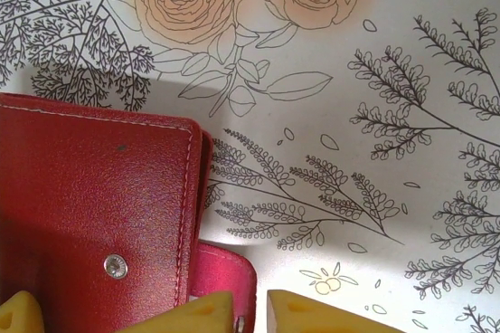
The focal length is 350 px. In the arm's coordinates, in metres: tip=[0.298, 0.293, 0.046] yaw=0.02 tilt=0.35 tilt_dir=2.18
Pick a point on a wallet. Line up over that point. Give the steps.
Wallet: pixel (101, 187)
Where the gripper would land: (267, 258)
Offset right in the image ≈ -0.049 m
Offset up in the image ≈ 0.028 m
Image right, in the arm's axes = (cos(yaw), sin(yaw)) = (cos(0.02), sin(0.02)) = (1.000, 0.020)
Image up, in the arm's axes = (-sin(yaw), cos(yaw)) = (-0.020, 1.000)
Move = offset right · image right + offset up · image up = -0.049 · (1.000, 0.020) + 0.028 · (-0.020, 1.000) = (-0.050, 0.027) m
Goal = tip + move = (0.298, 0.293) + (-0.050, 0.027) = (0.248, 0.320) m
Length of the move = √((-0.050)² + 0.027²) = 0.057 m
Lined up already (within 0.02 m)? 0.057 ≥ 0.02, so no
